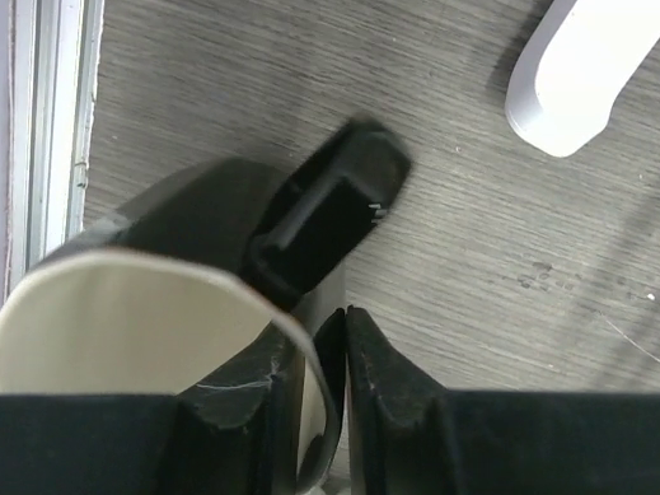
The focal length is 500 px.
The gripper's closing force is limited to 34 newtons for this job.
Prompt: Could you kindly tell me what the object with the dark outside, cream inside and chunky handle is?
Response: It is a mug.

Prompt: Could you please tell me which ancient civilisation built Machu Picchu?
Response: The Inca

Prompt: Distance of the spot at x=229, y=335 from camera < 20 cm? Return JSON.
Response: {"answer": true}

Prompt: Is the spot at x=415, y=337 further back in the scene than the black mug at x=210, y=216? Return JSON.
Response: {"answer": true}

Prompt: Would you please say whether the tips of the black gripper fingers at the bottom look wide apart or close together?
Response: Close together

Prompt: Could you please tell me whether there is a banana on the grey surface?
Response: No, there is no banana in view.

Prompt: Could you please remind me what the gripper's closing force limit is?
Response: The closing force limit is 34 newtons.

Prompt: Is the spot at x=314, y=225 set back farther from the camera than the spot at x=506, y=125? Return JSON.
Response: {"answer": false}

